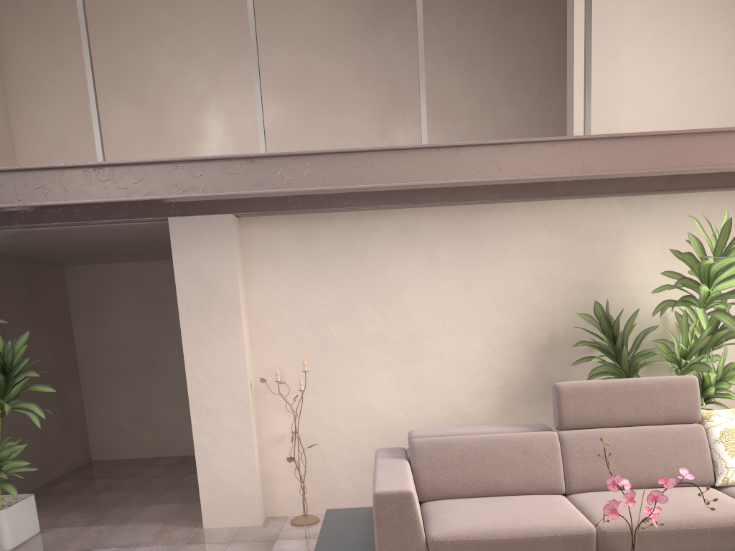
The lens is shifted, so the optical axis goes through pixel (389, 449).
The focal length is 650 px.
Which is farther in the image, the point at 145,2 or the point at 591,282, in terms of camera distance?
the point at 145,2

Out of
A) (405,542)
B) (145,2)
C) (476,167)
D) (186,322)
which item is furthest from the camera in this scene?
(145,2)

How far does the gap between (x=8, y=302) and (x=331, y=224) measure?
10.5ft

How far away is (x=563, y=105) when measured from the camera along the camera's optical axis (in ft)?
18.9

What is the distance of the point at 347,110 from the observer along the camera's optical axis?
227 inches

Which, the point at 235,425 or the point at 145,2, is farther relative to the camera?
the point at 145,2

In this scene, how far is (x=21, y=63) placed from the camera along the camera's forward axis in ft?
18.6

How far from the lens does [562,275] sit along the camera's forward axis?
14.1ft

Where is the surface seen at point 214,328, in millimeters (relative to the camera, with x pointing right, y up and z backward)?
(-1119, 776, -4170)

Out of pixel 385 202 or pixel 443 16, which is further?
pixel 443 16

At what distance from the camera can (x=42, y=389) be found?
4.13 meters

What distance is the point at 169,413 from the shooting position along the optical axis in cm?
689

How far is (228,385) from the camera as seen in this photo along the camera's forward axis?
4.24m

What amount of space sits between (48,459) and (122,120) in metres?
3.15

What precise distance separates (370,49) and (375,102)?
433 mm

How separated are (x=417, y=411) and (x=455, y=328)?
0.62 meters

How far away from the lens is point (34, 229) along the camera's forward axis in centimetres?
424

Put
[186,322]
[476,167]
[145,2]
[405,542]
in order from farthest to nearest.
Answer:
[145,2] → [186,322] → [476,167] → [405,542]

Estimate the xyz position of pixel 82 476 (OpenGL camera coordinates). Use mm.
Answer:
(-2937, -263, -6232)

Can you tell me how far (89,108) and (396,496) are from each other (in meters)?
5.08

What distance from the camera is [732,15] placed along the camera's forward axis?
407 centimetres

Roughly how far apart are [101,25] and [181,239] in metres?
3.06

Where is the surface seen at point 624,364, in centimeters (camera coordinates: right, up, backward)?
(143, 51, -396)
